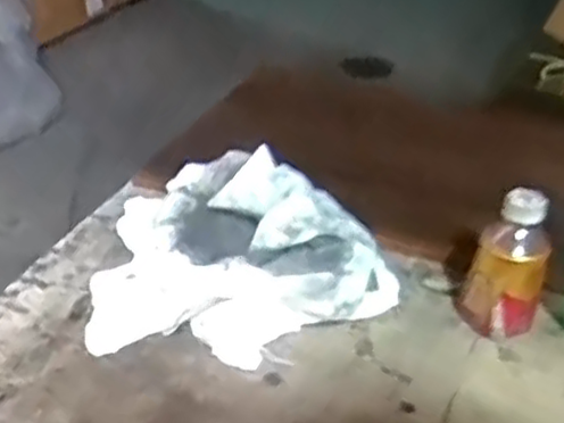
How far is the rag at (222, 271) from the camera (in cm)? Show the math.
Edges: (88, 283), (399, 283)
Physical size ≈ 30.4 cm
Size in pixels = 399 - 88 = 311 px
Focal length ≈ 780 px
Depth = focal length * physical size / size in pixels = 780 * 30.4 / 311 = 76.2 cm
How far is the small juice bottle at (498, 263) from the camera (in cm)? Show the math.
Edges: (537, 190), (486, 336)
Physical size ≈ 13.8 cm
Size in pixels = sqrt((537 - 486)^2 + (336 - 190)^2) = 155 px
Depth = focal length * physical size / size in pixels = 780 * 13.8 / 155 = 69.4 cm
